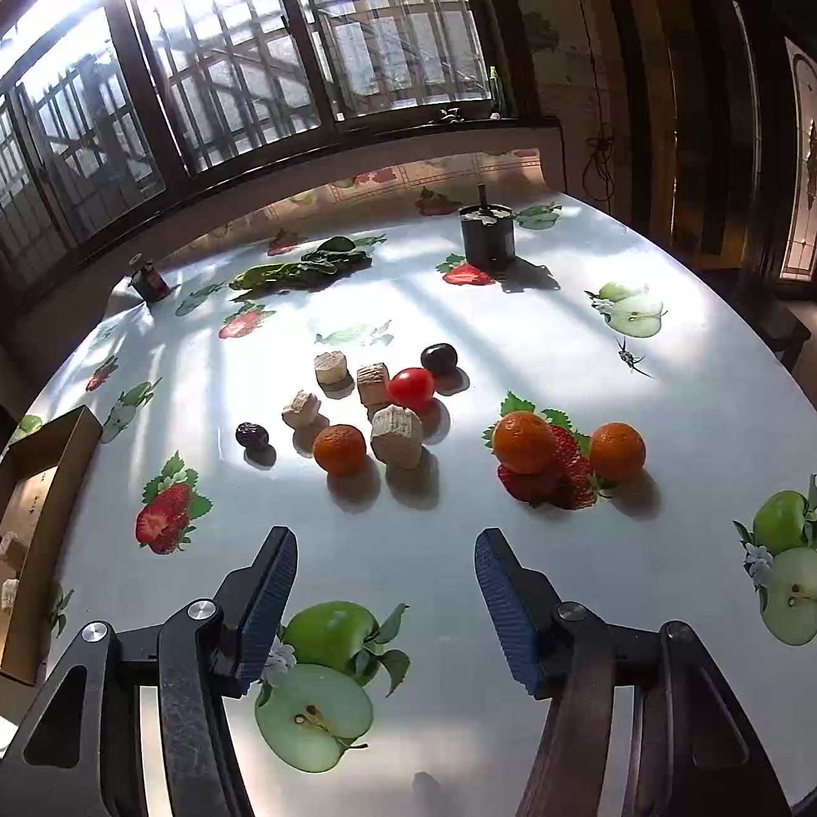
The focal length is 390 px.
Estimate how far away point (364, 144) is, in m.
0.957
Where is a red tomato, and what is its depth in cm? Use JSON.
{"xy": [412, 387], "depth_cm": 24.1}
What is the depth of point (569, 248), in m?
0.366
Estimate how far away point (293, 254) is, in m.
0.541
